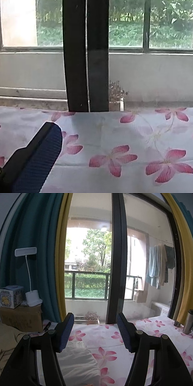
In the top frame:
Taking depth into account, the bed at (146, 190) and the point at (10, 121) are 420 millimeters apart.
The estimated depth of the bed at (146, 190) from the camera is 384 millimeters.
Of the two, the point at (10, 121) and the point at (87, 150), the farther is the point at (10, 121).
Measured from the camera, the point at (153, 148) is 487 millimeters away.
Between the point at (26, 185) and the point at (160, 124), the greater distance from the camera belongs to the point at (160, 124).
In the comparison between the point at (19, 142) and the point at (164, 176), the closer to the camera is the point at (164, 176).
The direct distance between the point at (153, 148) and the point at (19, 142) works out to 320 millimeters.
